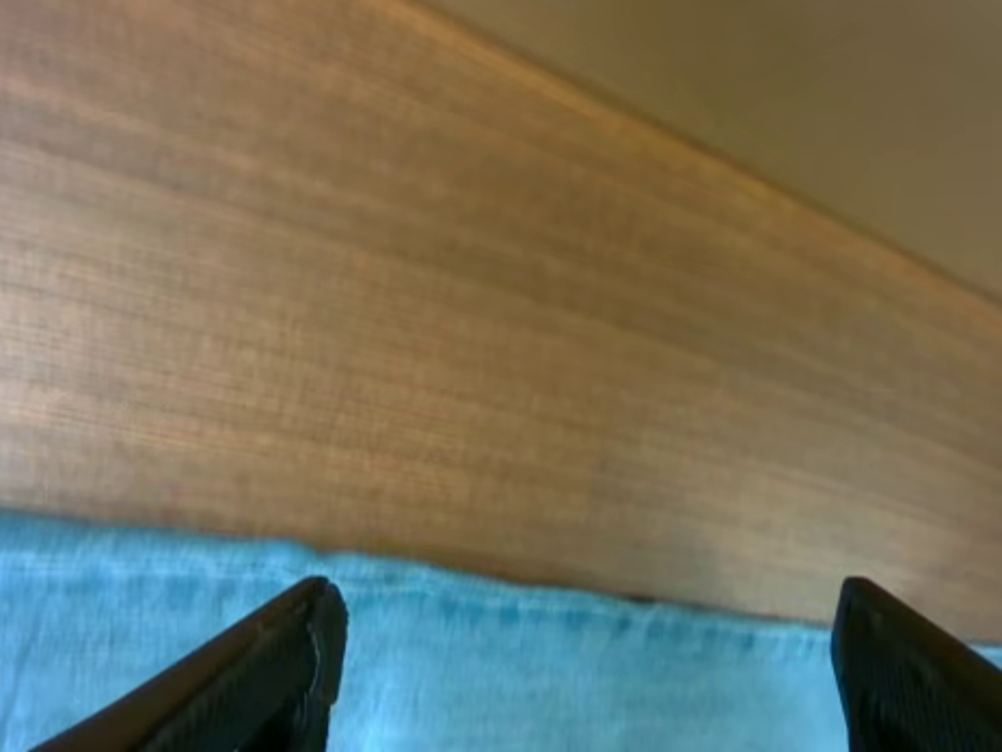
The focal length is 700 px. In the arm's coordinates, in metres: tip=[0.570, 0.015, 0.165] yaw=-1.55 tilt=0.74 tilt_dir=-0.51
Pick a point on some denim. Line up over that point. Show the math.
Denim: pixel (57, 608)
Going straight down, the gripper lands at: (386, 530)
Error right in the image ~ -0.095 m
Error up in the image ~ -0.021 m
Image right, in the arm's axes = (cos(yaw), sin(yaw)) = (cos(-1.55), sin(-1.55)) = (0.021, -1.000)
Image up, in the arm's axes = (-sin(yaw), cos(yaw)) = (1.000, 0.021)
Move = error right * image right + error up * image up = -0.095 * (0.021, -1.000) + (-0.021) * (1.000, 0.021) = (-0.023, 0.095) m
New position = tip + move = (0.570, 0.015) + (-0.023, 0.095) = (0.547, 0.110) m
Distance to move = sqrt((-0.023)**2 + 0.095**2) = 0.098 m
Lined up to begin with (within 0.02 m)? 0.098 >= 0.02, so no
